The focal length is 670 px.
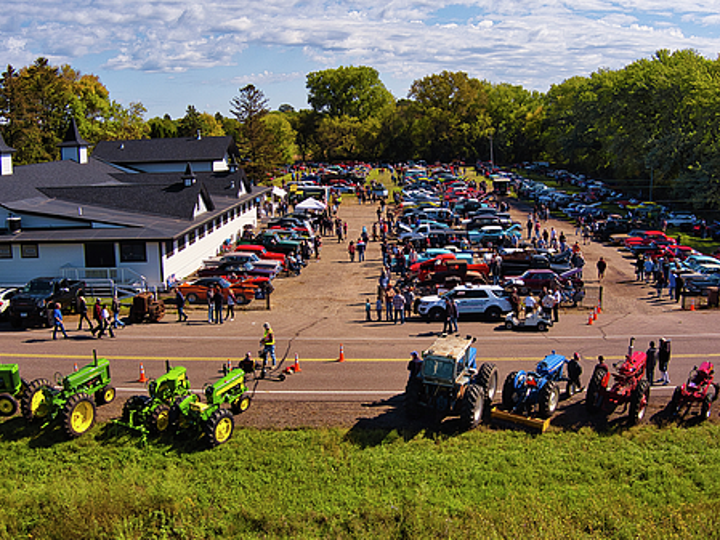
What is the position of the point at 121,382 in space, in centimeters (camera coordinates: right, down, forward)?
(-742, 349, 2112)

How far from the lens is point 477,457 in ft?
53.2

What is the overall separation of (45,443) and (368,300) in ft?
60.1

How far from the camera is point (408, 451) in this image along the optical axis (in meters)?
16.6

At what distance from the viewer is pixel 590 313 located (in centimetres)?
3037

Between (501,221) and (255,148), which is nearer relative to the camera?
(501,221)

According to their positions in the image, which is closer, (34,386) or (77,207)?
(34,386)

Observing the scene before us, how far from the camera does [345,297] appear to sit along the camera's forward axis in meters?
34.5

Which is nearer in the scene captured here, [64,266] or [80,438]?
[80,438]

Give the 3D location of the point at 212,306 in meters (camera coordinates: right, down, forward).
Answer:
(-6.51, 1.63, 29.87)

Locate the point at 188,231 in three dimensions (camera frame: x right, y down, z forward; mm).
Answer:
(-9804, -2202, 38742)

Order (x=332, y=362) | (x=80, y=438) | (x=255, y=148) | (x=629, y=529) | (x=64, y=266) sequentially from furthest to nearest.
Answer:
(x=255, y=148)
(x=64, y=266)
(x=332, y=362)
(x=80, y=438)
(x=629, y=529)

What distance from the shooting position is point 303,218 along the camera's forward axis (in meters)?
56.5

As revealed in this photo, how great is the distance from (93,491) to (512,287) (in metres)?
21.5

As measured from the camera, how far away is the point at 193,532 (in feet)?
50.0

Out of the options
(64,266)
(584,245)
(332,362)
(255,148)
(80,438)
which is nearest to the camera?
(80,438)

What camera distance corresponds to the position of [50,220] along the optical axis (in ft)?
122

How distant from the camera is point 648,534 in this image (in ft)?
47.3

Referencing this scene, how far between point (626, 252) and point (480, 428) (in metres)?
33.5

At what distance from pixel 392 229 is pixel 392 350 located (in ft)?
102

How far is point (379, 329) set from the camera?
27.8 metres

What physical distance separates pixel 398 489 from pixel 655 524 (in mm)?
5748

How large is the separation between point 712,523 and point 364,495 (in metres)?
7.80
